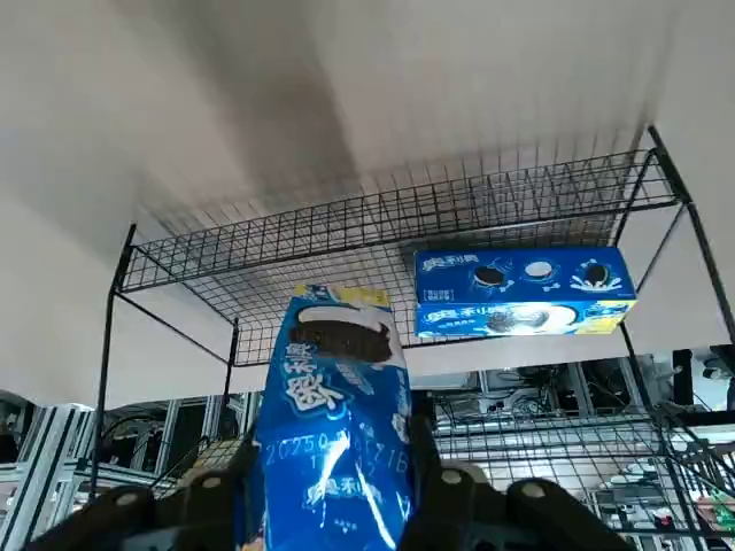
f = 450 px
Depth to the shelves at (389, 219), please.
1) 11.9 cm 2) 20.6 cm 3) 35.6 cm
3
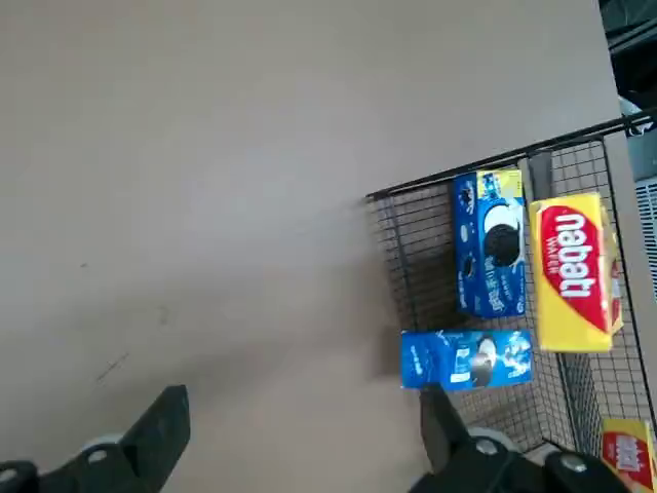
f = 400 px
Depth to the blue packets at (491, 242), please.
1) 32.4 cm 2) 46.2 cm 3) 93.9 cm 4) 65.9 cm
2
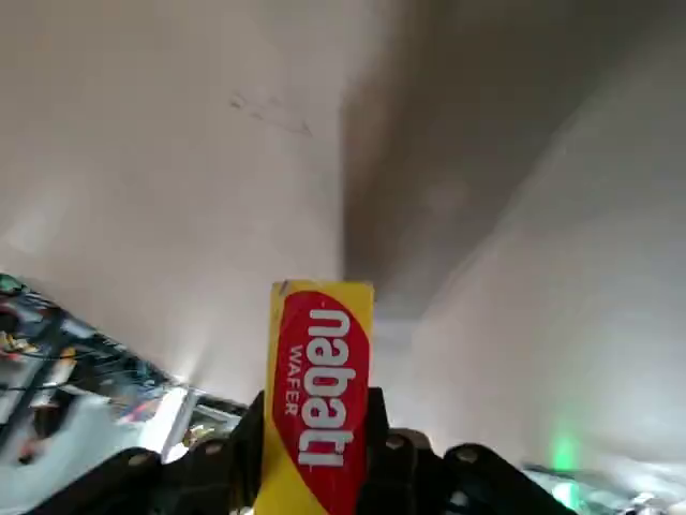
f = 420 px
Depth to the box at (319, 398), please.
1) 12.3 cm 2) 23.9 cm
1
